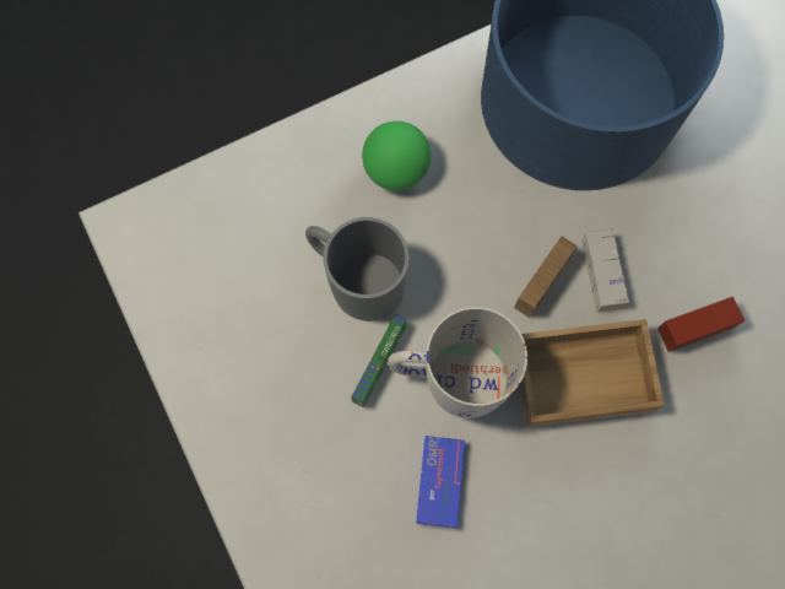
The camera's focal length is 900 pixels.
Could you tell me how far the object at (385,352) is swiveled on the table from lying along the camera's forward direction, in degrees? About 28 degrees.
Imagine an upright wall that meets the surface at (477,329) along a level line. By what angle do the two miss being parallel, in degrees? About 3 degrees.
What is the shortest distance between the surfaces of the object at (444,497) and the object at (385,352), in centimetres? About 6.2 cm.
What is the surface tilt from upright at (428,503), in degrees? About 90 degrees.
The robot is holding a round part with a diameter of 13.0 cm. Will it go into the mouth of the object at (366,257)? No.
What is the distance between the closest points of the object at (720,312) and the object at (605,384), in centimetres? About 1.8 cm.
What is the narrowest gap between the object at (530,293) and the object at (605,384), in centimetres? About 2.1 cm.
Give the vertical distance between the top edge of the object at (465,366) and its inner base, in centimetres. About 9.7 cm.
